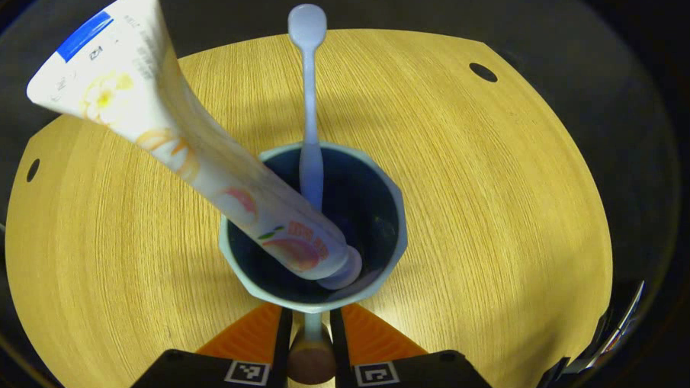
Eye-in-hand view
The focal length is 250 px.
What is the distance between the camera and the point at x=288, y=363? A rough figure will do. roughly 7 cm
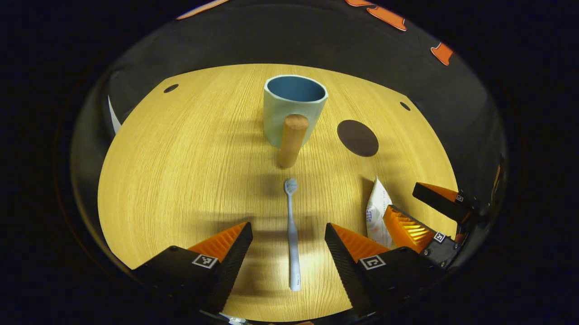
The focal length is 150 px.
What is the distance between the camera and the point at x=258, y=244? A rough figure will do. roughly 15 cm
